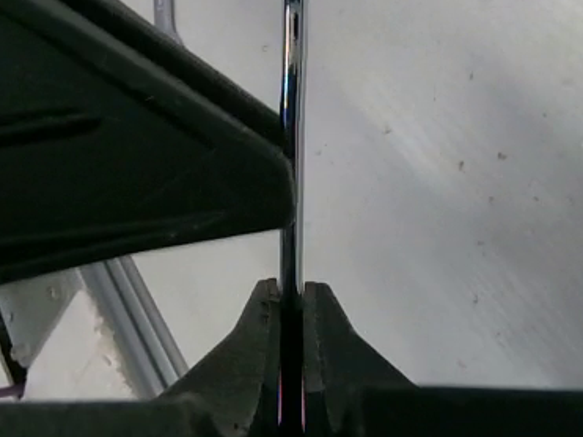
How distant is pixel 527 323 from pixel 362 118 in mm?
104

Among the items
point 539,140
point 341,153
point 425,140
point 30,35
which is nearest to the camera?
point 30,35

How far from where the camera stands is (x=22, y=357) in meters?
0.419

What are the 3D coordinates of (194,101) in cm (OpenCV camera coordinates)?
(-1.6, -1.9, 10.2)

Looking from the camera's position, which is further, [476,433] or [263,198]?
[263,198]

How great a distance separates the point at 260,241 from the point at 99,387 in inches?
5.74

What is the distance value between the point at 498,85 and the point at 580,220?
5.6 cm

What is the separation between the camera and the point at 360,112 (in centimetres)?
25.7

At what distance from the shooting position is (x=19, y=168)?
0.103 m

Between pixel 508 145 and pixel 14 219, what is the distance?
0.167 meters

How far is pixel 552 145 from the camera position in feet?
0.673

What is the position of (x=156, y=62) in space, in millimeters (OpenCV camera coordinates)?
(-23, -26, 103)

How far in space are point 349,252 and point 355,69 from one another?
0.077 meters

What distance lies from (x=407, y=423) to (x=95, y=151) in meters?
0.083

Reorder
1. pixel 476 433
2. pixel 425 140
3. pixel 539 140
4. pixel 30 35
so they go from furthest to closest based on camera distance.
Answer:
pixel 425 140, pixel 539 140, pixel 30 35, pixel 476 433

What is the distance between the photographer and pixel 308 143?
0.274m

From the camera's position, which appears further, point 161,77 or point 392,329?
point 392,329

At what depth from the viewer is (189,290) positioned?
1.051 feet

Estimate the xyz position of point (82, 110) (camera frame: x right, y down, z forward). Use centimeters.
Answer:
(-3.4, -1.8, 10.1)

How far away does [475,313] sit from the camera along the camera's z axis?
0.718 feet

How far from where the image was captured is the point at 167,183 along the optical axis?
10.5 cm

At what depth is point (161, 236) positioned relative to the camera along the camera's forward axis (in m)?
0.106
